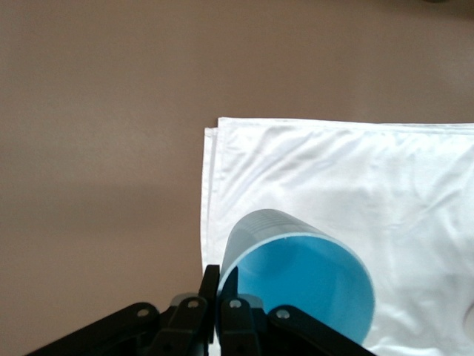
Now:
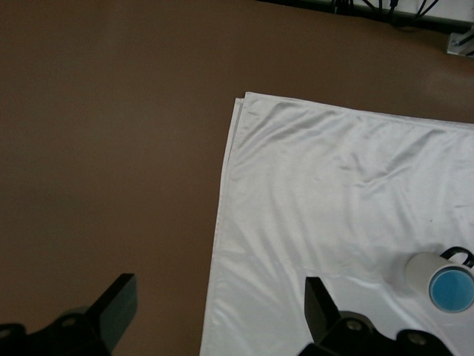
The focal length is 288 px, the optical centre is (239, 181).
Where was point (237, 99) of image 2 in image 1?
[207, 130]
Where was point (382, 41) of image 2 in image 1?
[403, 20]
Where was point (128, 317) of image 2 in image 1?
on the gripper
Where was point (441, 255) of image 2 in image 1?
out of view
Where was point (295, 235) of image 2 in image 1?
hidden
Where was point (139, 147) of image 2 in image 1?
[74, 220]
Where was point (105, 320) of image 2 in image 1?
on the gripper
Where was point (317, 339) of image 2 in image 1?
on the gripper
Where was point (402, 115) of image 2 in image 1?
[440, 122]
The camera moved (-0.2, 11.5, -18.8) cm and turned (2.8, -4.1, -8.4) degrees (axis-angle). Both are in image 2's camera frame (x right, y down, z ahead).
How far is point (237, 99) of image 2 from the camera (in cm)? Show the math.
In image 1: (207, 130)
Lens distortion: small
Without the rotation = (207, 130) rotated by (-2.8, 4.1, 8.4) degrees = (234, 142)
Disparity in y = 142 - 99 = 43 px
Pixels from centre = 142 - 181 = -39 px
Depth = (focal length * move down - pixels from centre * move ahead) / disparity = (288 * 11.5 - (-39) * (-18.8)) / 43 = (3312 - 733.2) / 43 = 2578.8 / 43 = 60.0 cm
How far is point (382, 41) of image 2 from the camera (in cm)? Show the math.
In image 1: (403, 20)
Lens distortion: small
Without the rotation = (403, 20) rotated by (-2.8, 4.1, 8.4) degrees = (449, 58)
Disparity in x = 449 - 382 = 67 px
Pixels from centre = 449 - 239 = 210 px
Depth = (focal length * move right - pixels from centre * move ahead) / disparity = (288 * (-0.2) - 210 * (-18.8)) / 67 = (-57.6 - (-3948)) / 67 = 3890.4 / 67 = 58.1 cm
